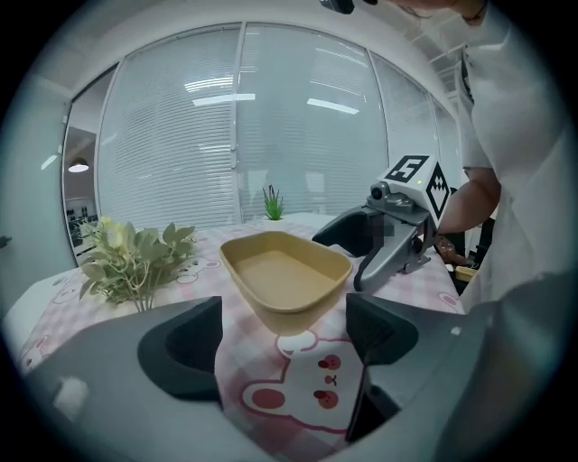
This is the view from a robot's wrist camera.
What distance separates pixel 318,113 from the camera in mm?
Answer:
~681 mm
Which would the camera see as farther away: pixel 361,166 or pixel 335,288?
Answer:
pixel 361,166
What distance is there between pixel 259,168 and pixel 312,201 in mm?
Answer:
~365 mm
Need depth of pixel 259,168 from the camera. Answer in mm.
Answer:
~704 mm
